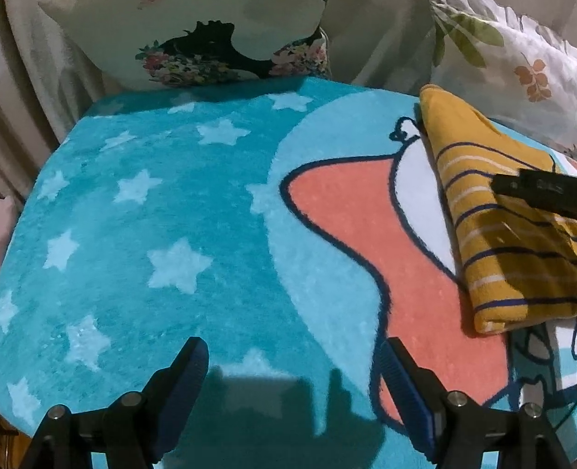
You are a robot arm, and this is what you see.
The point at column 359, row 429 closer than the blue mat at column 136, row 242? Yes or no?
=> Yes.
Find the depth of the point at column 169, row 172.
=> 27.9 cm.
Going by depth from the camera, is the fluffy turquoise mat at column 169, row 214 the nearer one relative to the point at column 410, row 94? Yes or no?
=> Yes.
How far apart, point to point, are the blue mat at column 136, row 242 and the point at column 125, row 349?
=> 9.8 cm.
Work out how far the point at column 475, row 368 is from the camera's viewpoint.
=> 17.5 cm.
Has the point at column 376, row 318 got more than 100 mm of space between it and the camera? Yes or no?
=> Yes.
